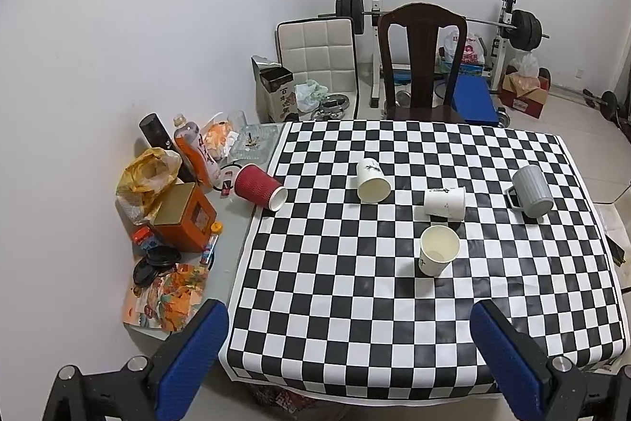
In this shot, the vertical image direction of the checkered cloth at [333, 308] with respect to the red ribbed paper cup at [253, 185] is down.
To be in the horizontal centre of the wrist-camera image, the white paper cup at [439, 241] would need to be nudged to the left.
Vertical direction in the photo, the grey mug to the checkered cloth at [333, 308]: down.
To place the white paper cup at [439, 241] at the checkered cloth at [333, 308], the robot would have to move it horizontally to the left in the image.
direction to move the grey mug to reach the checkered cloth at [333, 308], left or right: left
